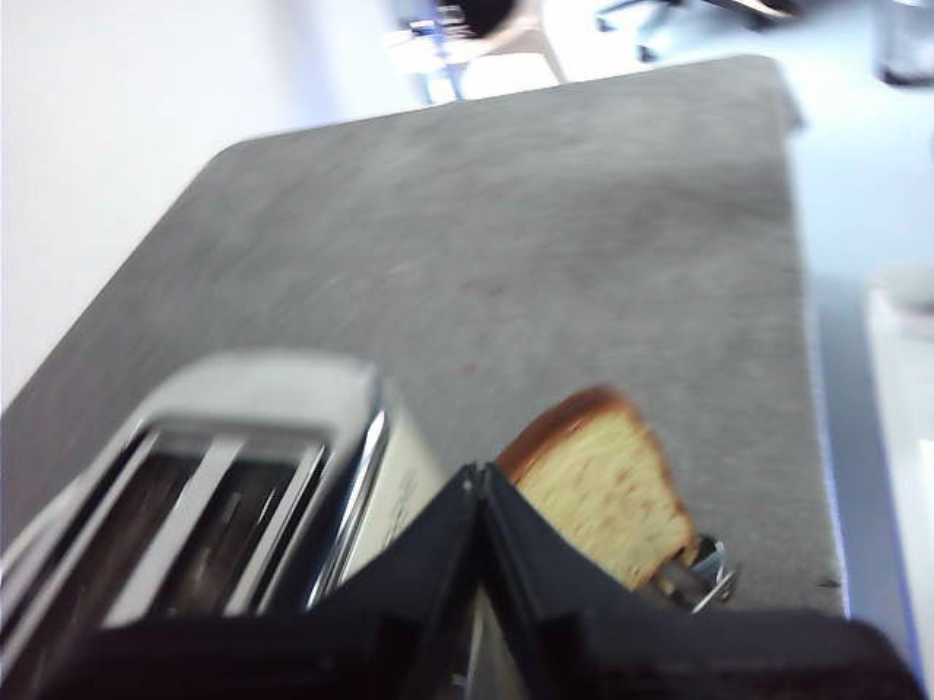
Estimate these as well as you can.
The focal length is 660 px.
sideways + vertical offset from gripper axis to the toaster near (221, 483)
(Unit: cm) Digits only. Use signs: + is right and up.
[-11.2, -8.4]

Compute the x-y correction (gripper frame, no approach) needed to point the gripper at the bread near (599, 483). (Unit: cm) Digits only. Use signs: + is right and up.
[+6.0, -10.4]

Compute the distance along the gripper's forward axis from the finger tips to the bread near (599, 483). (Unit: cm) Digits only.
16.8

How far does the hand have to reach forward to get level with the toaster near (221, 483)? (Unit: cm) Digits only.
13.6

